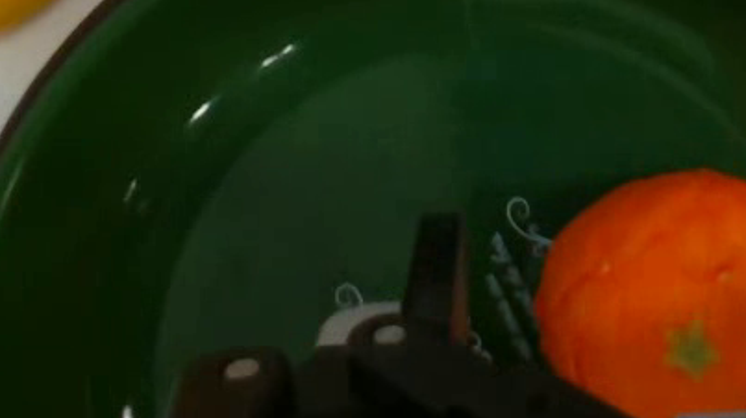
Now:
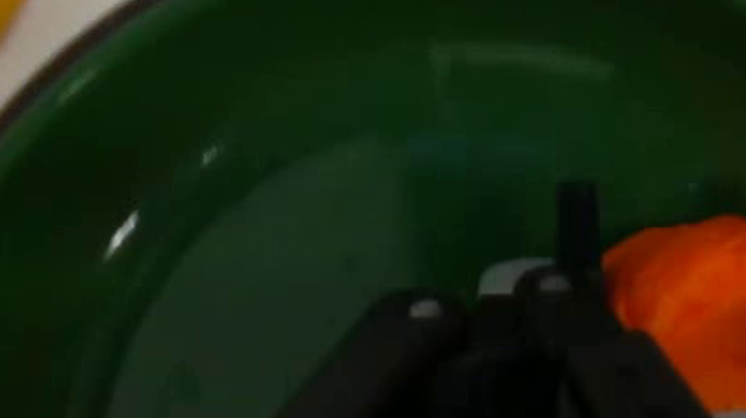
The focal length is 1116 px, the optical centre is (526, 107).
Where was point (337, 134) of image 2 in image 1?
[375, 55]
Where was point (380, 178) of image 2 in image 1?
[410, 96]
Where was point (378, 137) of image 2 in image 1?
[410, 60]
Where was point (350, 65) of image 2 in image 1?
out of view
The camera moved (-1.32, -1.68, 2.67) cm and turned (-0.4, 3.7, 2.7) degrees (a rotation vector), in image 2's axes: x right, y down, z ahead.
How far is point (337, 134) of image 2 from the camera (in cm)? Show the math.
Match in image 1: (375, 55)
Lens distortion: small
With the camera's turn undone = (375, 55) rotated by (0.4, -3.7, -2.7) degrees = (298, 56)
Parallax in y = 56 - 134 = -78 px
Pixels from centre = 56 - 107 = -51 px
Depth = (focal length * move down - pixels from centre * move ahead) / parallax = (1116 * (-1.68) - (-51) * 2.67) / (-78) = (-1874.88 - (-136.17)) / (-78) = -1738.71 / (-78) = 22.3 cm
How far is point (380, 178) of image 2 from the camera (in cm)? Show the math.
Match in image 1: (410, 96)
Lens distortion: small
With the camera's turn undone = (410, 96) rotated by (0.4, -3.7, -2.7) degrees = (336, 95)
Parallax in y = 95 - 178 = -83 px
Pixels from centre = 95 - 107 = -12 px
Depth = (focal length * move down - pixels from centre * move ahead) / parallax = (1116 * (-1.68) - (-12) * 2.67) / (-83) = (-1874.88 - (-32.04)) / (-83) = -1842.84 / (-83) = 22.2 cm
